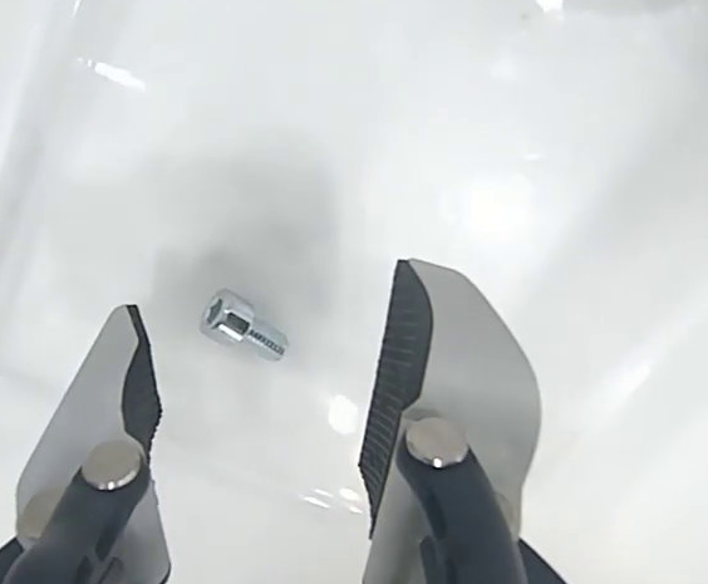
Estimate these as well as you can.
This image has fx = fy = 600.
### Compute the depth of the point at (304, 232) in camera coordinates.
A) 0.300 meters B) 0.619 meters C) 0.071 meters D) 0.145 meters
D)

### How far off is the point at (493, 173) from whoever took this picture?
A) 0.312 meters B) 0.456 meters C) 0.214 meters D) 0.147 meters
D)

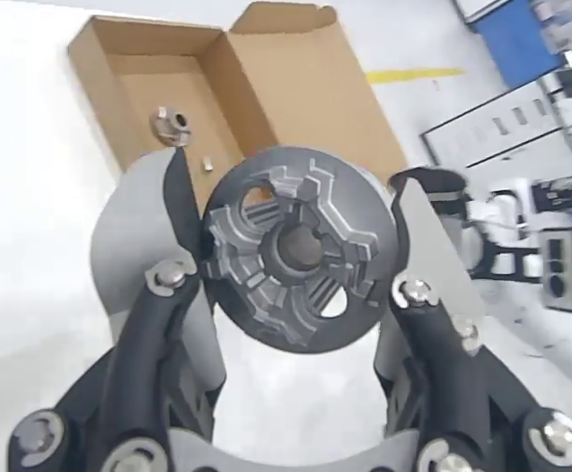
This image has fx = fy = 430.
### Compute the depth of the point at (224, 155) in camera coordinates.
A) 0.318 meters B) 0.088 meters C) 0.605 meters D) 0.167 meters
C)

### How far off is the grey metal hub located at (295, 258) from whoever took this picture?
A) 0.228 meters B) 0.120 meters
B)

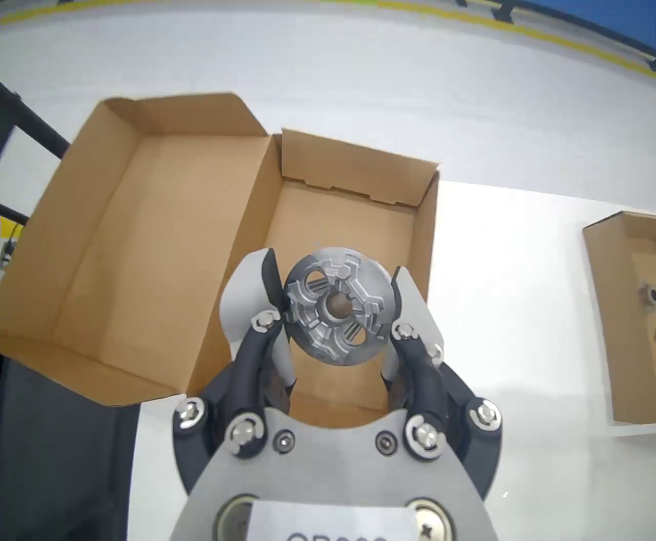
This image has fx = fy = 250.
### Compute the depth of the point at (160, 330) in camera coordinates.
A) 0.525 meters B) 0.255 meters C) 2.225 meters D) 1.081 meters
B)

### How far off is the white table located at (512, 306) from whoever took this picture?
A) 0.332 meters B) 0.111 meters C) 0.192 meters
A)

